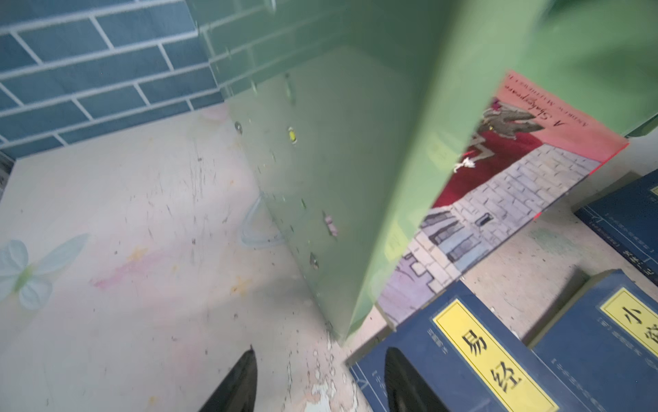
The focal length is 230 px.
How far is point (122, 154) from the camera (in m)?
0.366
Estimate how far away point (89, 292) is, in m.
0.255
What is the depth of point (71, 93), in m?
0.358
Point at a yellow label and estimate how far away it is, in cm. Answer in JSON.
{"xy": [515, 388], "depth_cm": 17.9}
